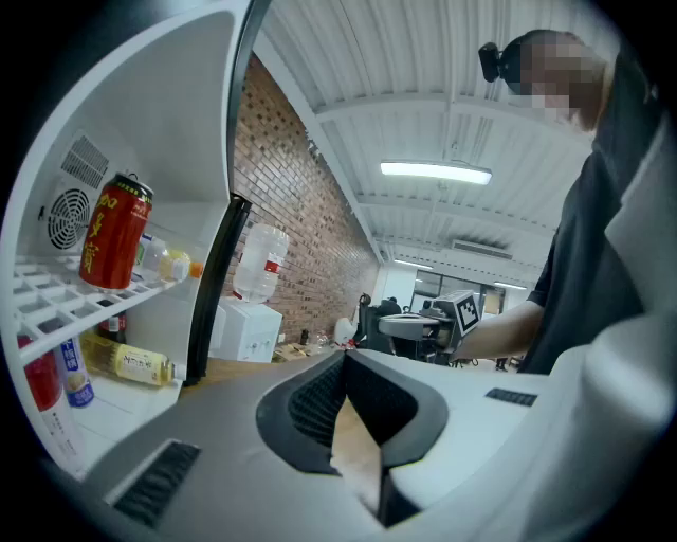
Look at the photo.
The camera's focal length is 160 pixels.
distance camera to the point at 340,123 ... 153.7 centimeters
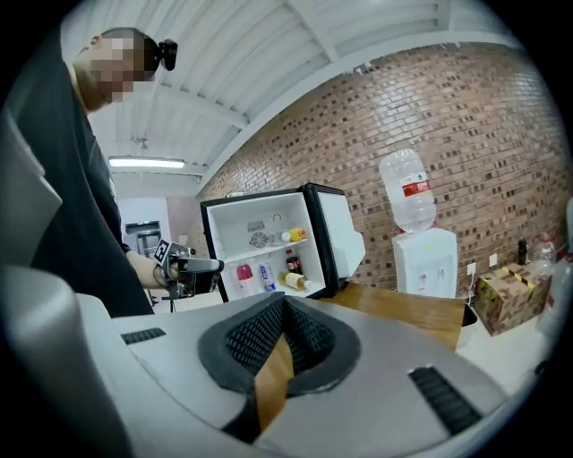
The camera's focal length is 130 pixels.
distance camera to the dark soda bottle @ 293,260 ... 68.8 centimeters
